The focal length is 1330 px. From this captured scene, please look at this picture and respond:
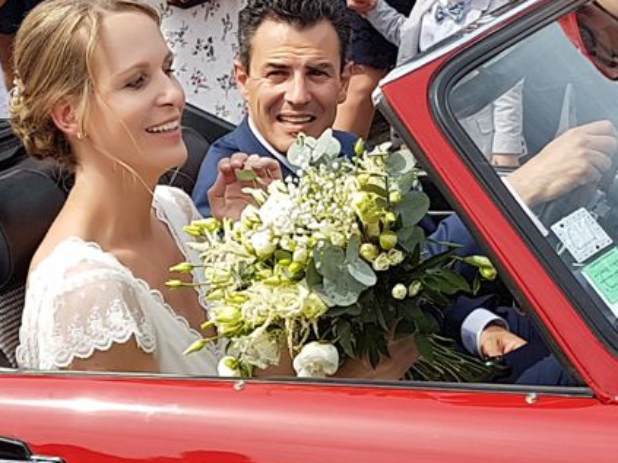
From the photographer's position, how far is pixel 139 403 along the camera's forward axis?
6.88 ft

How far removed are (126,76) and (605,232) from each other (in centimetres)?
116

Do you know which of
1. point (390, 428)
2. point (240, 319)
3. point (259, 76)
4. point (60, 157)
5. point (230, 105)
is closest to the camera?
point (390, 428)

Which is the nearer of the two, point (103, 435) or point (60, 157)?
point (103, 435)

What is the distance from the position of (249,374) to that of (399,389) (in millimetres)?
381

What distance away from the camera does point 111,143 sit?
2.80 m

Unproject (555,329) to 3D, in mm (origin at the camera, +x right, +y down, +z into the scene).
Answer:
(357, 141, 1922)

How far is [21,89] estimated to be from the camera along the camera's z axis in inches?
116

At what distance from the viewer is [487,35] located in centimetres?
225

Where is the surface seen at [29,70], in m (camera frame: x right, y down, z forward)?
(-0.60, -0.34, 2.88)

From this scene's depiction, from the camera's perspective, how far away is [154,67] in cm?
284

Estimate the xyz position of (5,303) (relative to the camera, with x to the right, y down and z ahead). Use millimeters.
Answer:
(-642, 151, 2823)

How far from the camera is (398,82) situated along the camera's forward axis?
2.15m

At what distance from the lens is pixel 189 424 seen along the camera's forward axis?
204cm

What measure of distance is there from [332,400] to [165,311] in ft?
2.57

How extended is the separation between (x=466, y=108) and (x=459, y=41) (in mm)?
147

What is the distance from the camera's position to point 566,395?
1.93 metres

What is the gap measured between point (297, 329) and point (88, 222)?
698 millimetres

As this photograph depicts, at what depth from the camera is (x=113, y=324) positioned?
8.22ft

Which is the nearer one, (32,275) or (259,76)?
(32,275)

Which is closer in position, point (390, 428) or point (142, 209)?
point (390, 428)

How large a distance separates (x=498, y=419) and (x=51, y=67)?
4.50 ft

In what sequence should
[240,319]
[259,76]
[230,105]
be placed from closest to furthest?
[240,319], [259,76], [230,105]
